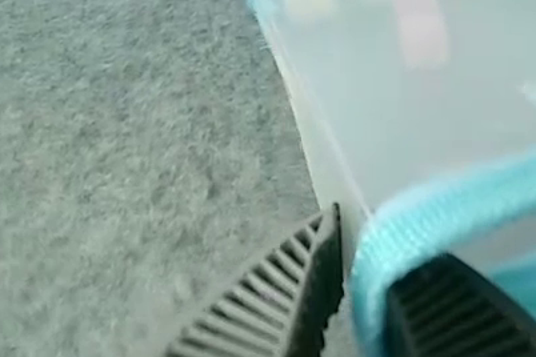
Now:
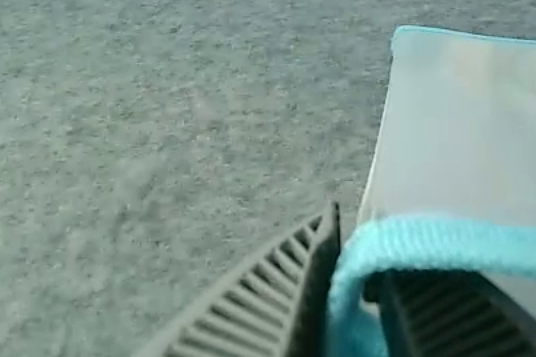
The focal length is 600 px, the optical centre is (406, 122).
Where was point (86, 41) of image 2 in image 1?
out of view
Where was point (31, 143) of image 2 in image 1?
out of view
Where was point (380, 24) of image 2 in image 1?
[116, 7]
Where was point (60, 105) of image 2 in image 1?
out of view
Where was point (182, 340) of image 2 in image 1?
on the gripper
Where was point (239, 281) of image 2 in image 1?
on the gripper
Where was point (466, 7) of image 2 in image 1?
out of view
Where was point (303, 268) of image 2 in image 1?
on the gripper
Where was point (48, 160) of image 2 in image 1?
out of view
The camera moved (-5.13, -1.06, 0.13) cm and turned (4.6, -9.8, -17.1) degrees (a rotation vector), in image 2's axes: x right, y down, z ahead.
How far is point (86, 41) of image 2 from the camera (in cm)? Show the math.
Match in image 1: out of view, so can't triangulate
Estimated depth: about 29.0 cm
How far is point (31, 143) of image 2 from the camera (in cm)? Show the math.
Match in image 1: out of view, so can't triangulate
Estimated depth: about 25.2 cm
